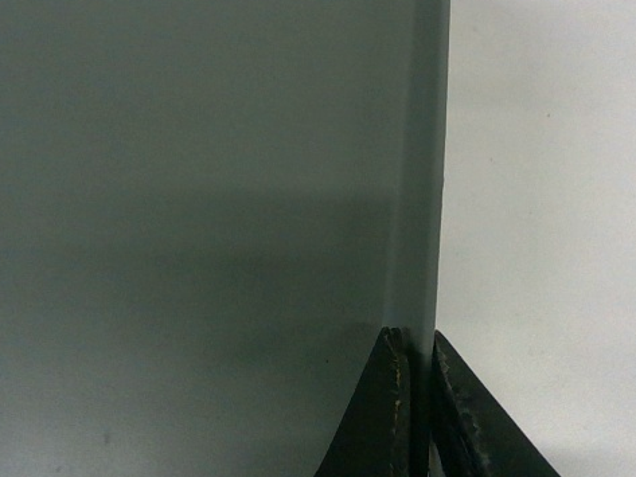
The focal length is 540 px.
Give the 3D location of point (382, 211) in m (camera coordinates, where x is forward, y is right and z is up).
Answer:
(0.118, 0.014, 0.006)

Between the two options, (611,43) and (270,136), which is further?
(611,43)

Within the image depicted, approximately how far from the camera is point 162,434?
4.25 inches

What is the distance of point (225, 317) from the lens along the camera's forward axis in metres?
0.115

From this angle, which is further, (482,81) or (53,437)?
(482,81)

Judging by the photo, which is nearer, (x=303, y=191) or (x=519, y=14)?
(x=303, y=191)

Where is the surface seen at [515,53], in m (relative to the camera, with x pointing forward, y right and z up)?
(0.240, 0.091, 0.085)

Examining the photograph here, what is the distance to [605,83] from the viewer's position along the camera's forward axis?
0.746ft

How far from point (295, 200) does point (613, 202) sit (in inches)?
6.03

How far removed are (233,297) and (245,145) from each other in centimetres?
3.6

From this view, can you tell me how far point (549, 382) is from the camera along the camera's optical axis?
7.57 inches

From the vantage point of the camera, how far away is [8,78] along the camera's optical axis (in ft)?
0.448

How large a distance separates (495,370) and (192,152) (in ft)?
0.447

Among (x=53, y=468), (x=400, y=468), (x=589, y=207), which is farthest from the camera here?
(x=589, y=207)

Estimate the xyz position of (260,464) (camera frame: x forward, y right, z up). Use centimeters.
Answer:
(10.6, -1.1, -4.4)

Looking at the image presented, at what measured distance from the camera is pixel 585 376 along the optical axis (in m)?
0.191

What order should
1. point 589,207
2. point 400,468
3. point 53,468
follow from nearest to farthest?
1. point 400,468
2. point 53,468
3. point 589,207

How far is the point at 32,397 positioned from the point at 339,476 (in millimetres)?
75

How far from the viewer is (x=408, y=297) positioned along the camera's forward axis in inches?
4.25

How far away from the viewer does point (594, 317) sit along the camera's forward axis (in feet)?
0.645

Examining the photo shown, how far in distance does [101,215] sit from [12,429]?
0.046m

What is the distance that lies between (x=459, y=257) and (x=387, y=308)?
0.110 metres

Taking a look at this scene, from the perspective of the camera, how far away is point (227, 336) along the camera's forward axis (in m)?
0.113
